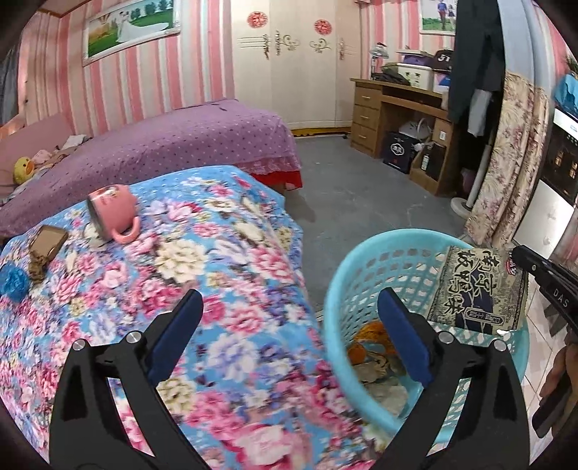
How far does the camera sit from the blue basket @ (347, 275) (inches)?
Somewhere near 8.1 inches.

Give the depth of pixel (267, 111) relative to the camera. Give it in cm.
About 101.5 centimetres.

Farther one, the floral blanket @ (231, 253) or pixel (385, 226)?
Pixel (385, 226) is further away.

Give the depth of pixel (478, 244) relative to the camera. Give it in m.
Depth: 0.863 metres.

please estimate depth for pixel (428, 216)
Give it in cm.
Depth: 115.5 centimetres.

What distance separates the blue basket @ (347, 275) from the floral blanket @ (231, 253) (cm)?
I get 11.9 centimetres.

